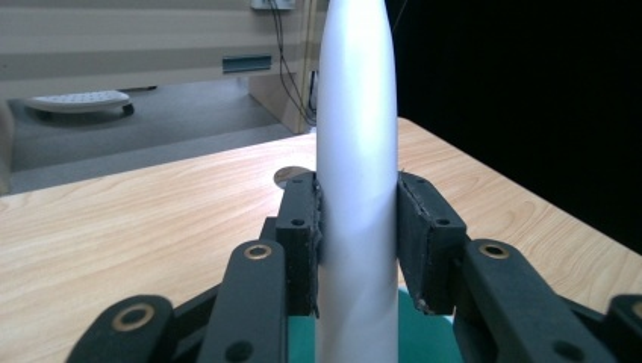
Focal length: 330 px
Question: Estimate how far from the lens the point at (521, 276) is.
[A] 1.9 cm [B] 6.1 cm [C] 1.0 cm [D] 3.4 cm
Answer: [B] 6.1 cm

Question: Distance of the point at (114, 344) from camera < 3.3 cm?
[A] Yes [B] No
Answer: [B] No

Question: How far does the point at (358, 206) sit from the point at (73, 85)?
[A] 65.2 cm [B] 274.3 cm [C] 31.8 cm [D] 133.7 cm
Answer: [D] 133.7 cm

